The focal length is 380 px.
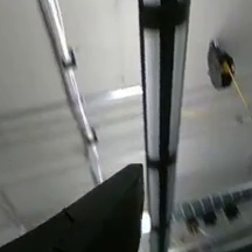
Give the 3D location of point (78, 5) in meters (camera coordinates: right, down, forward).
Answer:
(-0.279, -0.737, 2.332)

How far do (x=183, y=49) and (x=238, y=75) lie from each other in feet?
5.359

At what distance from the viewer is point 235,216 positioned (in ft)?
15.922

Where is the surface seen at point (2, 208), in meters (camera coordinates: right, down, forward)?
(-1.228, 0.833, 4.063)

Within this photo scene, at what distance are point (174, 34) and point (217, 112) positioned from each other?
6.758 feet

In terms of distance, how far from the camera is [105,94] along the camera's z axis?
303.7 cm

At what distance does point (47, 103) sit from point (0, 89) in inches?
13.99

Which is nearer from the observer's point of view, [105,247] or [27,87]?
[105,247]

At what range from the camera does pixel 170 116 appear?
2034 millimetres

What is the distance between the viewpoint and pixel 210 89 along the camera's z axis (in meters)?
3.185

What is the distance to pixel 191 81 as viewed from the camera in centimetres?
306.9

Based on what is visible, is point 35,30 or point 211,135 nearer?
point 35,30

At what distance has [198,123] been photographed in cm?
353.8

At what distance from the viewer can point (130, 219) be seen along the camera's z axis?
88 millimetres

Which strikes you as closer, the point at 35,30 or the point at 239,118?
the point at 35,30

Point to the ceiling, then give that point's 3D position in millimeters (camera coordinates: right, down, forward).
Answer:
(226, 149), at (1100, 259, 3989)

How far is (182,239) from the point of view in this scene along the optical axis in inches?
191.67

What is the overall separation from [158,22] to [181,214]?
10.842 ft
